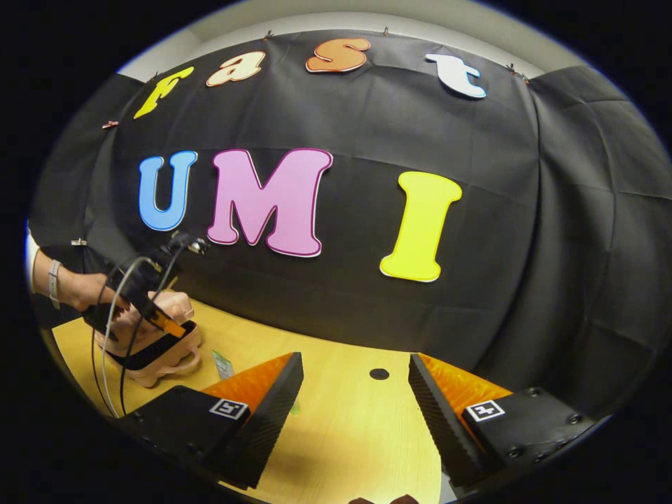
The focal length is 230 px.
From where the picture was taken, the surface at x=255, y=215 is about 57.1 centimeters away.
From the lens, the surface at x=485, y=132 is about 44.1 centimeters away.
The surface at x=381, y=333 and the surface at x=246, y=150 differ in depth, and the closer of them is the surface at x=246, y=150.
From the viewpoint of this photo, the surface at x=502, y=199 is 47.4 centimeters away.
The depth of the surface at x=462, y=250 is 52.1 centimeters.
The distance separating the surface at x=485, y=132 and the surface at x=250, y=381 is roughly 74.2 centimeters.
